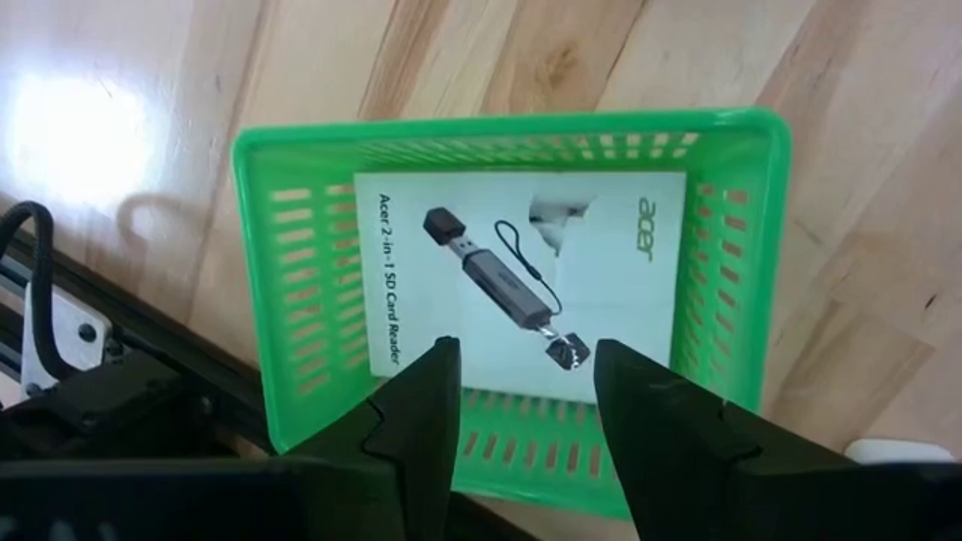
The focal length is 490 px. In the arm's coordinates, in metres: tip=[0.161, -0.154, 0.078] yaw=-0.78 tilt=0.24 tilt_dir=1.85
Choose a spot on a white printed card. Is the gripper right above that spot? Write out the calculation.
White printed card: at (517, 278)
Spot straight below the gripper: (552, 287)
Offset right in the image ~ -0.013 m
Offset up in the image ~ 0.003 m
Image right, in the arm's axes = (cos(yaw), sin(yaw)) = (cos(-0.78), sin(-0.78)) = (0.711, -0.703)
Image up, in the arm's axes = (-sin(yaw), cos(yaw)) = (0.703, 0.711)
Move = offset right * image right + offset up * image up = -0.013 * (0.711, -0.703) + 0.003 * (0.703, 0.711) = (-0.007, 0.011) m
New position = tip + move = (0.161, -0.154) + (-0.007, 0.011) = (0.154, -0.143) m
Length of the move = sqrt((-0.007)**2 + 0.011**2) = 0.013 m
Lined up (within 0.02 m)? 0.013 < 0.02, so yes
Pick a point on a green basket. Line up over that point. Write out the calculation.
Green basket: at (301, 301)
Spot straight below the gripper: (552, 287)
Offset right in the image ~ -0.086 m
Offset up in the image ~ -0.003 m
Image right, in the arm's axes = (cos(yaw), sin(yaw)) = (cos(-0.78), sin(-0.78)) = (0.711, -0.703)
Image up, in the arm's axes = (-sin(yaw), cos(yaw)) = (0.703, 0.711)
Move = offset right * image right + offset up * image up = -0.086 * (0.711, -0.703) + (-0.003) * (0.703, 0.711) = (-0.063, 0.058) m
New position = tip + move = (0.161, -0.154) + (-0.063, 0.058) = (0.098, -0.096) m
Length of the move = sqrt((-0.063)**2 + 0.058**2) = 0.086 m
Lined up to begin with (within 0.02 m)? 0.086 >= 0.02, so no
